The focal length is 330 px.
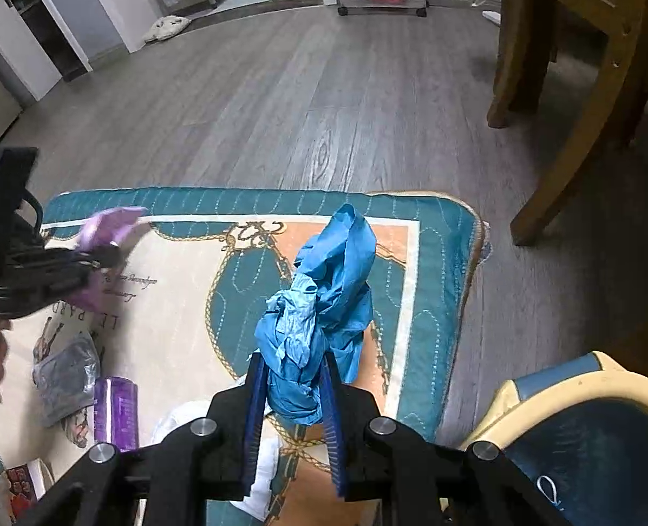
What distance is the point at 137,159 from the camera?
760 mm

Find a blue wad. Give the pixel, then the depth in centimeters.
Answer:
[325,309], 12.0 centimeters

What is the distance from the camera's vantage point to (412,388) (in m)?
0.184

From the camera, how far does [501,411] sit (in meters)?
0.145

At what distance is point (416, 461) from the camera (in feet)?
0.207

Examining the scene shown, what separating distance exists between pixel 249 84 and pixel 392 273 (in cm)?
84.4

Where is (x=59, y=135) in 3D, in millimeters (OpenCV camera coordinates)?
(-1144, -597, 1050)

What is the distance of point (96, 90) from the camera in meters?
1.202

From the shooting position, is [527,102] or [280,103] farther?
[280,103]

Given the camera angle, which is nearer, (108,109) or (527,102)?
(527,102)

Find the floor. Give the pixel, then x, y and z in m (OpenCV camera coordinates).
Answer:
(298, 109), at (-0.055, -0.364, 0.729)

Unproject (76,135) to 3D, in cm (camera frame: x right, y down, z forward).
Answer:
(-95.6, -53.0, 97.8)

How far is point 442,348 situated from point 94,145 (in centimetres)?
117.6

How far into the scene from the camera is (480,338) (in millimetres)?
418

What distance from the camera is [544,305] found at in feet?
1.382

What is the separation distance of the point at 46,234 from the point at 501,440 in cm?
51.2

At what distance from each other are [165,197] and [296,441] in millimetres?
255

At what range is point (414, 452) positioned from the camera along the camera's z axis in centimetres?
6.7

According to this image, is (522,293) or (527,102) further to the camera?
(527,102)
